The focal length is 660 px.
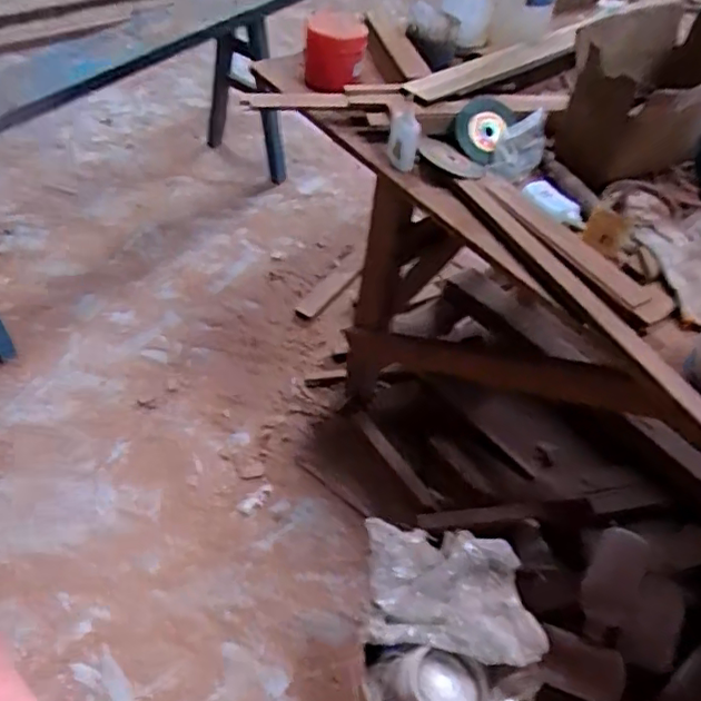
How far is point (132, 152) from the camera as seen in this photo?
1.98 m

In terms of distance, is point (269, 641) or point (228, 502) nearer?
point (269, 641)

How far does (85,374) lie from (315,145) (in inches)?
38.67

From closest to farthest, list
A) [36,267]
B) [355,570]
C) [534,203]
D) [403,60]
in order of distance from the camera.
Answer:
[534,203] < [403,60] < [355,570] < [36,267]

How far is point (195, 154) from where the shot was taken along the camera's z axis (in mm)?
2023

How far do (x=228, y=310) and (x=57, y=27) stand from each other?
1386 millimetres

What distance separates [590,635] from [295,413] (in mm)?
739

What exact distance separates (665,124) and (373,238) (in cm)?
50.9

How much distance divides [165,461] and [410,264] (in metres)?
0.66

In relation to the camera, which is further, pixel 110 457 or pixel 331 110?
pixel 110 457

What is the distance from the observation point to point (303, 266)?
6.151 ft

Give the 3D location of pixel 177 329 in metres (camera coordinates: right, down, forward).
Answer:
(-0.419, -0.050, 1.593)

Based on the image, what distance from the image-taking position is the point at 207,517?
1313mm

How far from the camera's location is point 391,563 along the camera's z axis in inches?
36.80

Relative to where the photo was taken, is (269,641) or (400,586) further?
(269,641)

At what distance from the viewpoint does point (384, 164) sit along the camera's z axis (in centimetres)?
96.6

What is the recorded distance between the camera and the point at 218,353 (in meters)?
1.57

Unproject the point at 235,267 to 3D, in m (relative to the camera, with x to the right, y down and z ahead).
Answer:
(-0.314, -0.226, 1.798)

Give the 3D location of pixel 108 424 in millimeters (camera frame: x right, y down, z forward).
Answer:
(-527, 161, 1435)

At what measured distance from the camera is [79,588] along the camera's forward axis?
1.20m

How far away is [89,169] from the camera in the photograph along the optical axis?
1.92m

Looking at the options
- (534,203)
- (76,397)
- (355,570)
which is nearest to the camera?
(534,203)

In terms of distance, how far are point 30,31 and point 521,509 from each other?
2.22 metres
